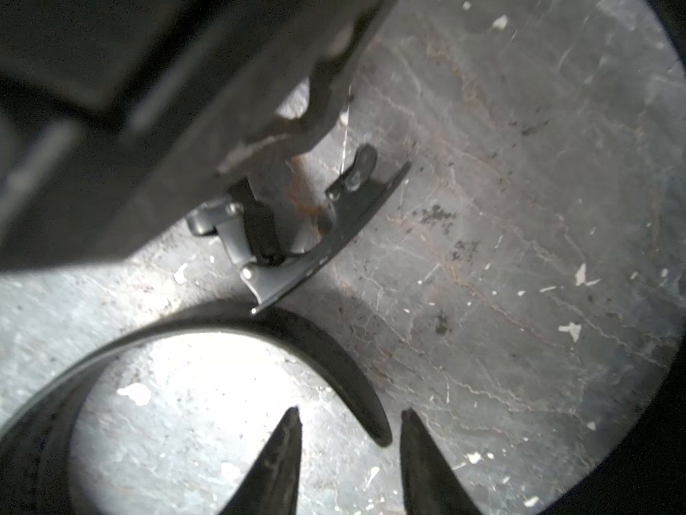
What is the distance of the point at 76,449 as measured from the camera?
12.7 cm

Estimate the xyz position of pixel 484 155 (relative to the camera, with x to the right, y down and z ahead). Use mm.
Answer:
(62, -42, 123)

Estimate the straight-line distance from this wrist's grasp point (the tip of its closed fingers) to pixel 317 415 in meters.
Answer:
0.04

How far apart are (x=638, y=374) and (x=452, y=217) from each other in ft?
0.38

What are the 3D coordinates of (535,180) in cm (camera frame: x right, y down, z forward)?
(8.6, -3.2, 12.4)

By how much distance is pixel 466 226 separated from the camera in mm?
124

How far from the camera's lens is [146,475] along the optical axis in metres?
0.13

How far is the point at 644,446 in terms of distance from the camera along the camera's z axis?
0.13m

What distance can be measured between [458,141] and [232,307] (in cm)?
11.6

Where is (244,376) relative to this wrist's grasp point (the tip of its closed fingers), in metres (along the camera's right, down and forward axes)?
(-0.048, -0.003, 0.031)

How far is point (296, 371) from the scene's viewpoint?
127mm

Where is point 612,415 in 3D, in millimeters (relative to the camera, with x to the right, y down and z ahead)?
(131, 71, 132)

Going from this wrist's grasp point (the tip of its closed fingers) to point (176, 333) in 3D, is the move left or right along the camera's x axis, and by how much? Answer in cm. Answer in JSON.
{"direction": "left", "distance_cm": 6.9}

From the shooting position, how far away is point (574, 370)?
0.427ft

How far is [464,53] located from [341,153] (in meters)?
0.07

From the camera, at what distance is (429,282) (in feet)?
0.41

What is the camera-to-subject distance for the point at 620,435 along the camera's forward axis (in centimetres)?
13.3

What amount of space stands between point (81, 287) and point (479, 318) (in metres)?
0.17

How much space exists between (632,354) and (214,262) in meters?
0.20

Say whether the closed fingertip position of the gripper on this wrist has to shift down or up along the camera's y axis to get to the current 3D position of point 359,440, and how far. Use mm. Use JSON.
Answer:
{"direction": "down", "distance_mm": 26}

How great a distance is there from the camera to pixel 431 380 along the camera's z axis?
129 millimetres
